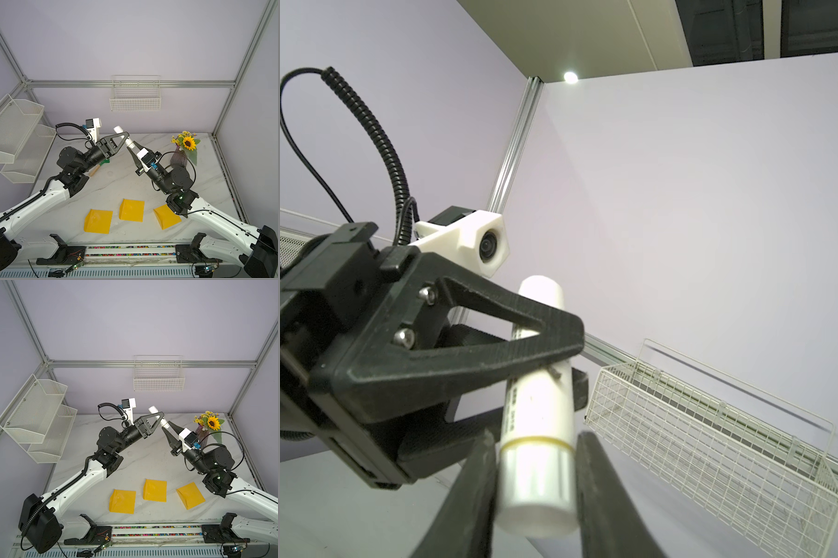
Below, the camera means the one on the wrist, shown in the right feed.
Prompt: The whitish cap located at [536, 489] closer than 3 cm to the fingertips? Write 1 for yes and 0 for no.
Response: 1

